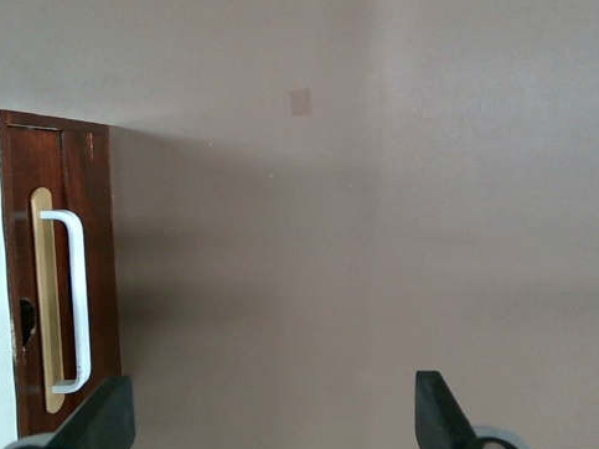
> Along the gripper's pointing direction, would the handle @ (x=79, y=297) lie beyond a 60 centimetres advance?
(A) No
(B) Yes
A
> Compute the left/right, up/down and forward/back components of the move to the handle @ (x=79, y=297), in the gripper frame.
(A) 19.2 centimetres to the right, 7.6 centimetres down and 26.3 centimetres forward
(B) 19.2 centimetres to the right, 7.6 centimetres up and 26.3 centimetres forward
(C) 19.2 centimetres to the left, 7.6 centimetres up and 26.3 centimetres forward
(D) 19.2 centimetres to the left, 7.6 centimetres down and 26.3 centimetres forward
D
